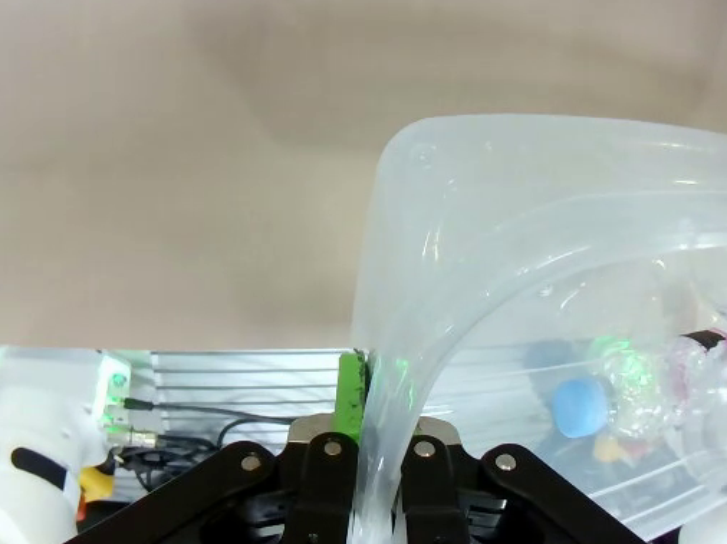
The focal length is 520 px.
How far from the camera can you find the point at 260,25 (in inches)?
10.34

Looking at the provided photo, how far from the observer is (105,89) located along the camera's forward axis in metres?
0.263

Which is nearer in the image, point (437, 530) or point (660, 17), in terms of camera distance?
point (437, 530)

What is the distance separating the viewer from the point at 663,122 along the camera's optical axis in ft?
1.148

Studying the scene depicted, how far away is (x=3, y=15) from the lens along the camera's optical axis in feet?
0.722

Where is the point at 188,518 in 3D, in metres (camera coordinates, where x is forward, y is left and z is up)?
(0.089, 0.033, -0.048)

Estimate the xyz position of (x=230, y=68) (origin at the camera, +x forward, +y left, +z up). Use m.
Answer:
(0.274, 0.075, 0.116)

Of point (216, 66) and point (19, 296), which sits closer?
point (216, 66)

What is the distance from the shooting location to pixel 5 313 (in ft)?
1.091

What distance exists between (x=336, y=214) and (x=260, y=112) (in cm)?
8.7

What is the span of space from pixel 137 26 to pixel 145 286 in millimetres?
179

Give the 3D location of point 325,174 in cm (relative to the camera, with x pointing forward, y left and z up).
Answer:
(32.5, 2.4, 6.2)

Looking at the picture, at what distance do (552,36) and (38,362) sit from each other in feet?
1.817

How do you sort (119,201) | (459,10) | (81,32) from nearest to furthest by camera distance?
(81,32), (459,10), (119,201)

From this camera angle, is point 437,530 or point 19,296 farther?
point 19,296

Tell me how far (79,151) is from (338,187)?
166mm

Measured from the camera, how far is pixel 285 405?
2.168 ft

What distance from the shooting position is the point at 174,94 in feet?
0.900

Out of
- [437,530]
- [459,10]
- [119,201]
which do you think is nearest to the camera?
[437,530]

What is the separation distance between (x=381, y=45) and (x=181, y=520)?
0.883ft

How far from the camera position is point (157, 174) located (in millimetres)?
300

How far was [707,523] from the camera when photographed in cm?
46.6

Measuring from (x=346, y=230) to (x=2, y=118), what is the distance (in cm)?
24.0
